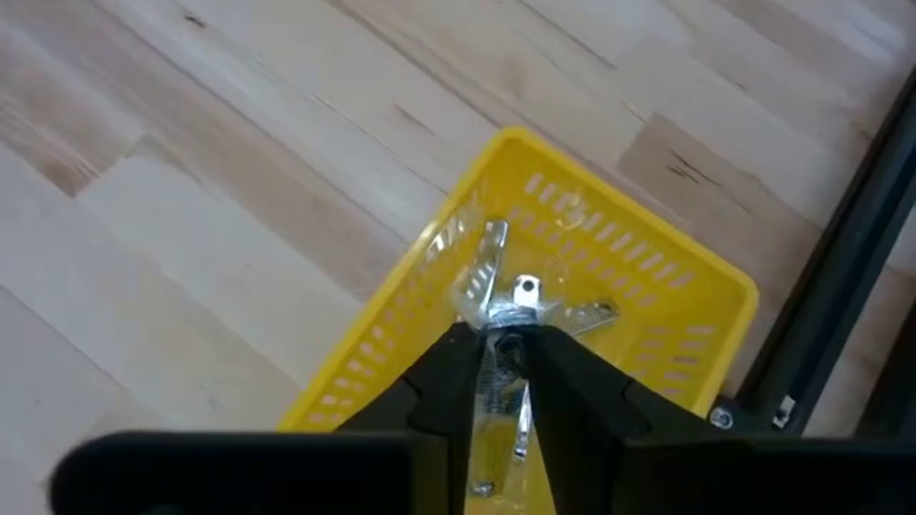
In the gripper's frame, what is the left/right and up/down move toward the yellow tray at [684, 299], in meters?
right: 0.079 m, down: 0.023 m
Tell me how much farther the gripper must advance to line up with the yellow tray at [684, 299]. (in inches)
2.7 in
